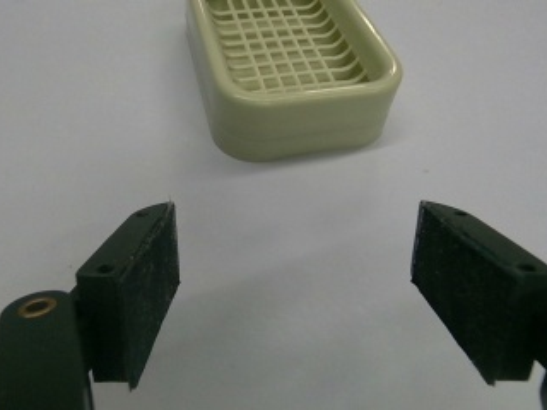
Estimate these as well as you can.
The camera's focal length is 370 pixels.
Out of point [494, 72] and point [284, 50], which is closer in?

Point [284, 50].

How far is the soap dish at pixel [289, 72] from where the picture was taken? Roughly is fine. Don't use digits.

Eighteen centimetres.

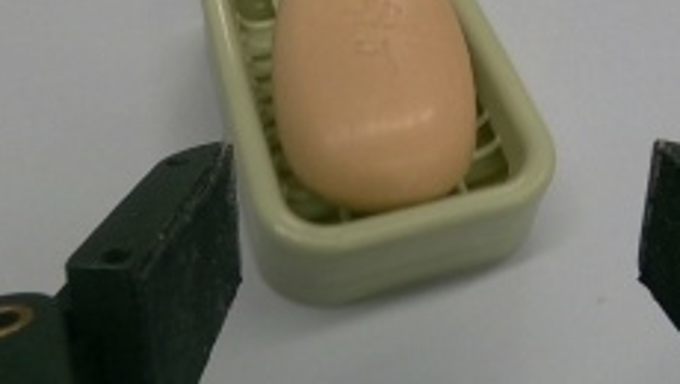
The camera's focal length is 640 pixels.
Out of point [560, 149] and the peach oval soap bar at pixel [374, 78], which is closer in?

The peach oval soap bar at pixel [374, 78].

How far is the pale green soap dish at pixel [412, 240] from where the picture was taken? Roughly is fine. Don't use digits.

Sixteen centimetres.

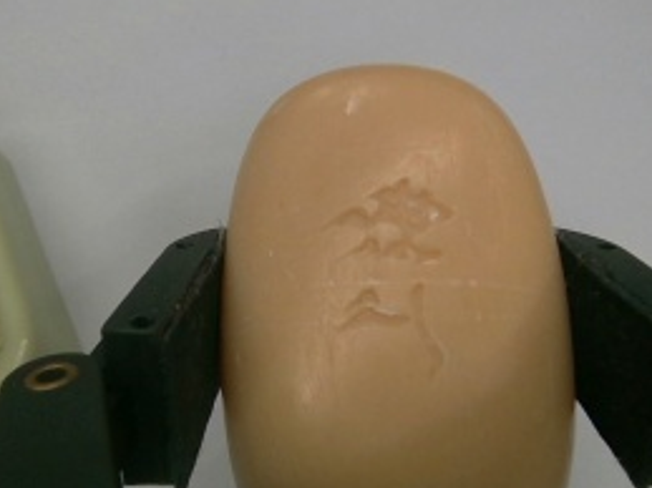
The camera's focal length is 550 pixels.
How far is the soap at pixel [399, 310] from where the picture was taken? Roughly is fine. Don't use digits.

Eight centimetres.

